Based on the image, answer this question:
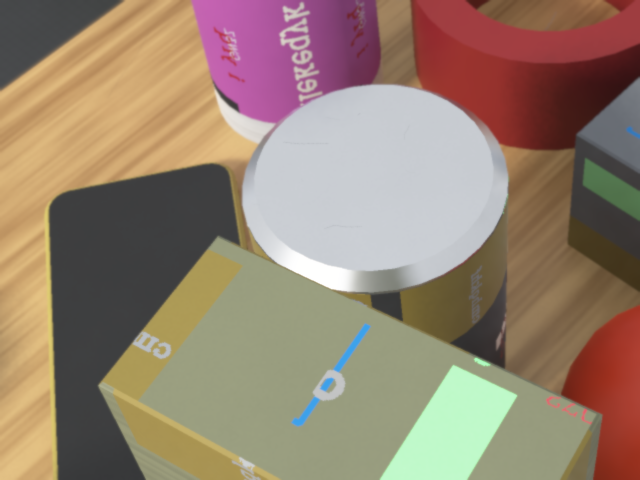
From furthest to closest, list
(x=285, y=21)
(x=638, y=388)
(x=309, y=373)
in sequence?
(x=285, y=21)
(x=638, y=388)
(x=309, y=373)

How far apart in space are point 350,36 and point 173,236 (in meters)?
0.100

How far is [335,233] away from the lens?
331mm

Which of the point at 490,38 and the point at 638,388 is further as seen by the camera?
the point at 490,38

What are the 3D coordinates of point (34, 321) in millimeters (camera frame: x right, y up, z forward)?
(-106, -30, 460)

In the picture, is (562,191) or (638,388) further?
(562,191)

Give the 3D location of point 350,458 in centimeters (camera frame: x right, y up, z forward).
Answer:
(0.5, -3.8, 21.3)

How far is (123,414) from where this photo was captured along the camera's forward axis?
23.4cm

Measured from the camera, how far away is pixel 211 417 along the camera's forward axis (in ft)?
0.726

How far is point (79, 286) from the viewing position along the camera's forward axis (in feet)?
1.500

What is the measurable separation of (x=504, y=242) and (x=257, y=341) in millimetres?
137

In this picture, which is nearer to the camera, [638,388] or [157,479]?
[157,479]

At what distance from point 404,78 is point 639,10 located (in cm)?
10.2

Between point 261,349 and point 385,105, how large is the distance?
5.65 inches

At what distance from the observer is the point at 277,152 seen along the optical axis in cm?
35.0

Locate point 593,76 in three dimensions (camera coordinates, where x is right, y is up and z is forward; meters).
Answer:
(0.099, 0.059, 0.449)

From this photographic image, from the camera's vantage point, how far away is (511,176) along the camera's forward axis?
47.6 cm

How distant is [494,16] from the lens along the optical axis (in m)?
0.528

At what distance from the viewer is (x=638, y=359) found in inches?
13.65

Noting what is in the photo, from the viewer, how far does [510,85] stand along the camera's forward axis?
1.498 ft

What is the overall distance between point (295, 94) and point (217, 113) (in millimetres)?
53

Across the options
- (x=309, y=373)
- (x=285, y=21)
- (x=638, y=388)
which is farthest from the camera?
(x=285, y=21)

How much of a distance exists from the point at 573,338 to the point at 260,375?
228 mm
